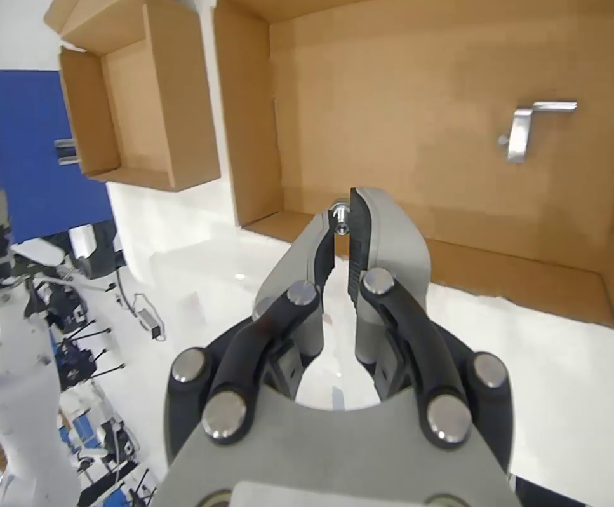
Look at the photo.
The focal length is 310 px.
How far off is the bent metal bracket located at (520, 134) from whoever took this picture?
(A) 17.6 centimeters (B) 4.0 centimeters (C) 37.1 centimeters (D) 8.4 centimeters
(A) 17.6 centimeters

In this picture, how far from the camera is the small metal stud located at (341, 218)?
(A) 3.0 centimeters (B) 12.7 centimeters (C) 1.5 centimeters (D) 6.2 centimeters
(B) 12.7 centimeters

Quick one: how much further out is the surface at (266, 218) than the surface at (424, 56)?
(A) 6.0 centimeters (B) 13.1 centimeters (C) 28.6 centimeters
(B) 13.1 centimeters

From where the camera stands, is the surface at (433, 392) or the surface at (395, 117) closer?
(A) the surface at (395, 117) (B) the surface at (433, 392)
(B) the surface at (433, 392)

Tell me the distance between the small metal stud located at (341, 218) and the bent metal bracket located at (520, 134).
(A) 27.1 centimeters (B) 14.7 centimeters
(B) 14.7 centimeters

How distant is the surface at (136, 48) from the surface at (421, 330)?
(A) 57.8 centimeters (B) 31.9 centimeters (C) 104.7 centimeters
(A) 57.8 centimeters

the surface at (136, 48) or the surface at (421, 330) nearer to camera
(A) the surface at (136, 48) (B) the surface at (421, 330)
(B) the surface at (421, 330)

